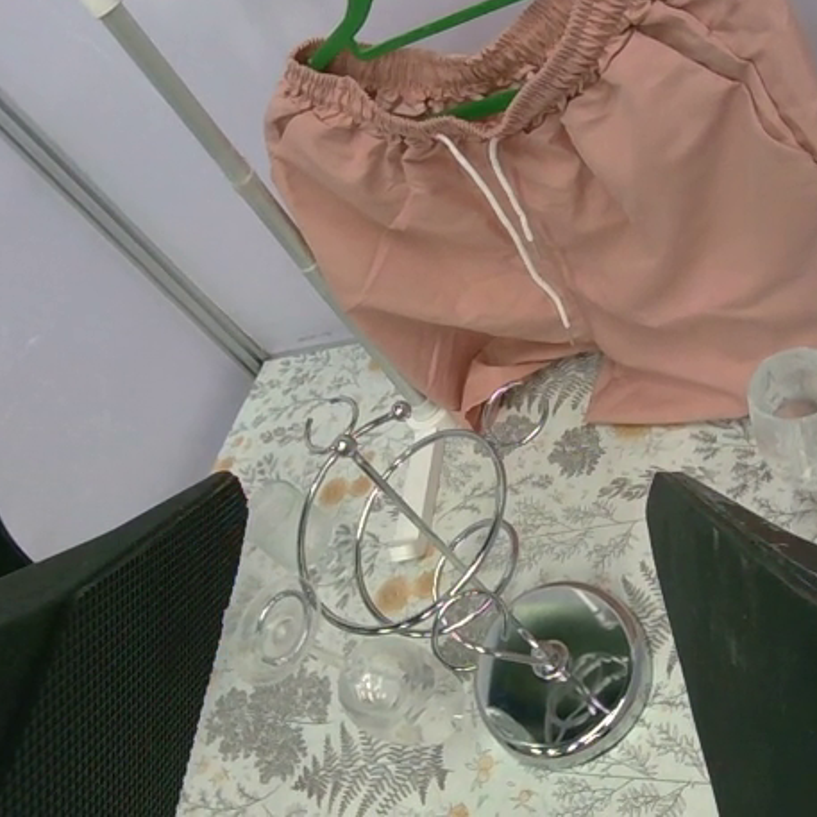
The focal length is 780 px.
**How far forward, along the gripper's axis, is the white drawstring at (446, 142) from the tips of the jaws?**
approx. 0.408 meters

